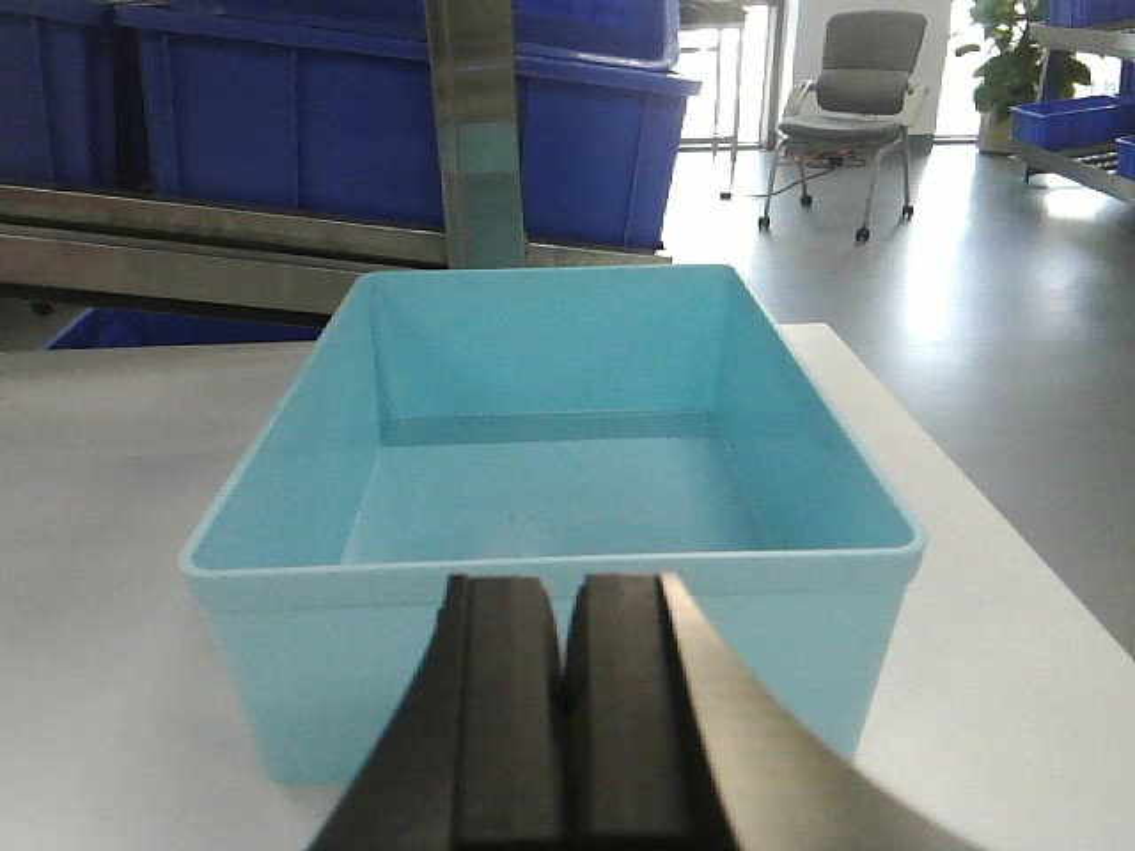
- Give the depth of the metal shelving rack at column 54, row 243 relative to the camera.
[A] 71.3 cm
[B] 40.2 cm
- A
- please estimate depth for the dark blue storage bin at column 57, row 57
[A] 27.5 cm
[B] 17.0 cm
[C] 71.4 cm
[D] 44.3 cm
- C
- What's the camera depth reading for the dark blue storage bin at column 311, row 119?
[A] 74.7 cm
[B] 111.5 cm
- A
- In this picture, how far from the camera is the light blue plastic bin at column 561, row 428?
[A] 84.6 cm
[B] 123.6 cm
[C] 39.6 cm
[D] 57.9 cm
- D
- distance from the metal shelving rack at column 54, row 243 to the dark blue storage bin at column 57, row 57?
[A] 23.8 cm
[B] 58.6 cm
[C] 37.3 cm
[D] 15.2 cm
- D
